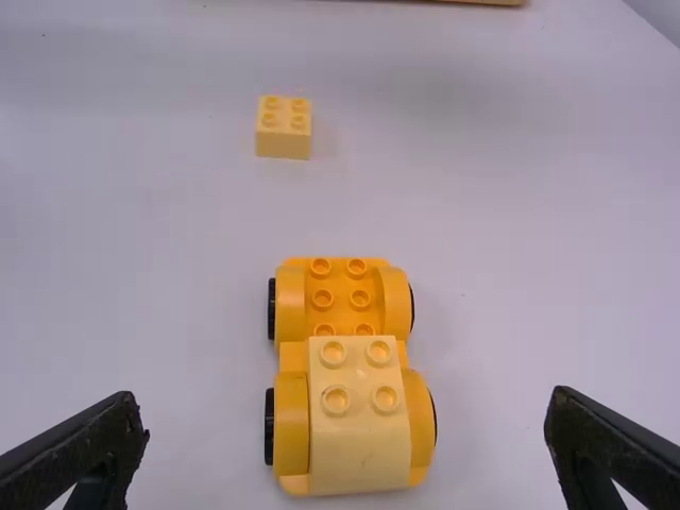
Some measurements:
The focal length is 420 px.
Is the loose block near column 283, row 129's width bigger than 7 centimetres? True or false?
false
distance the car near column 341, row 299 and the pale yellow block near column 359, row 426
about 6 centimetres
The pale yellow block near column 359, row 426 vs the loose block near column 283, row 129, which is nearer the lens?
the pale yellow block
In this picture, how far from the camera is the car?
about 18 centimetres
